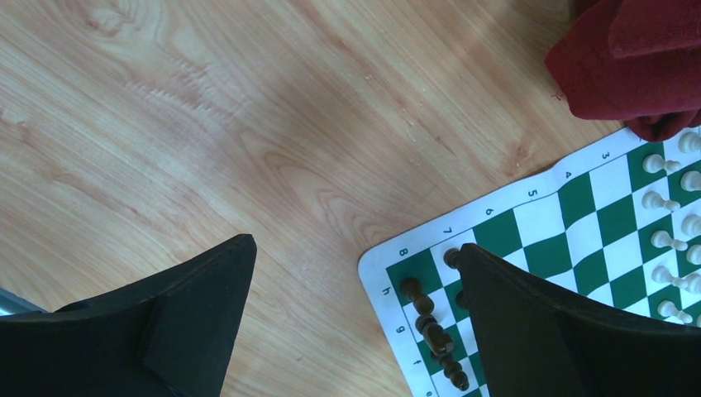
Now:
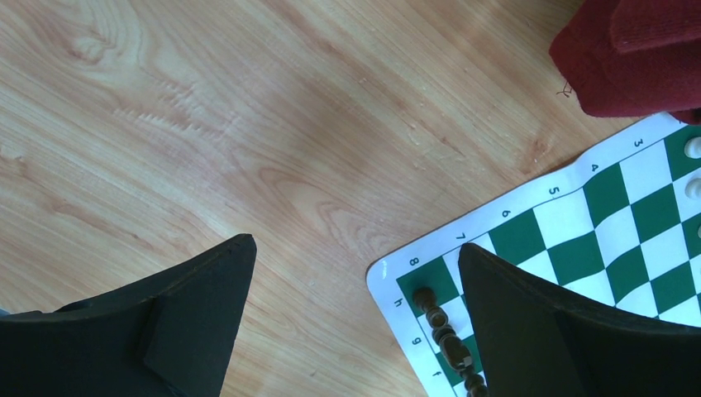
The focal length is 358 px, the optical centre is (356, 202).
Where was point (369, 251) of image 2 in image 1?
[362, 239]
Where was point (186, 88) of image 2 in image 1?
[200, 68]
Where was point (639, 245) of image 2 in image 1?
[602, 248]
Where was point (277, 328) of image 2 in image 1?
[268, 311]
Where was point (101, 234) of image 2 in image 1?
[99, 206]
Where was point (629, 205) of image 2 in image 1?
[595, 211]
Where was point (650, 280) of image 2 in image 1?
[609, 281]
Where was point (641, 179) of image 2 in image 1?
[606, 188]
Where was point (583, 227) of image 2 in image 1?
[555, 229]
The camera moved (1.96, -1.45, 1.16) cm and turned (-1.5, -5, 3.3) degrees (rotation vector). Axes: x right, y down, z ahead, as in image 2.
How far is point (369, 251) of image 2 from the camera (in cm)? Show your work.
Same point in image 1: (362, 239)
Lens distortion: small
With the camera's turn undone = (362, 239) rotated by (1.5, 5, -3.3) degrees = (395, 228)
Shift in x = 395 - 369 = 26 px
Pixels from centre = 395 - 356 = 39 px
Depth = (focal length * move right - pixels from centre * move ahead) / shift = (358 * 1.96 - 39 * 1.16) / 26 = (701.68 - 45.24) / 26 = 656.44 / 26 = 25.2 cm
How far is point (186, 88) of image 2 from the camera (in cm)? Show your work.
Same point in image 1: (200, 68)
Lens distortion: small
With the camera's turn undone = (200, 68) rotated by (1.5, 5, -3.3) degrees = (227, 70)
Shift in x = 227 - 186 = 41 px
Pixels from centre = 227 - 356 = -129 px
Depth = (focal length * move right - pixels from centre * move ahead) / shift = (358 * 1.96 - (-129) * 1.16) / 41 = (701.68 - (-149.64)) / 41 = 851.32 / 41 = 20.8 cm
